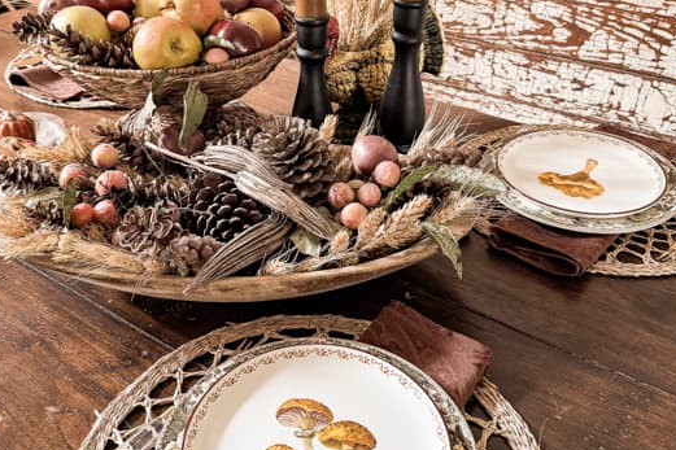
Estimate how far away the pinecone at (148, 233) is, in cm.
71.4
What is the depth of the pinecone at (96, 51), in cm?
89.3
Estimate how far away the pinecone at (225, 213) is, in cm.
74.1
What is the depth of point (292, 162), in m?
0.762
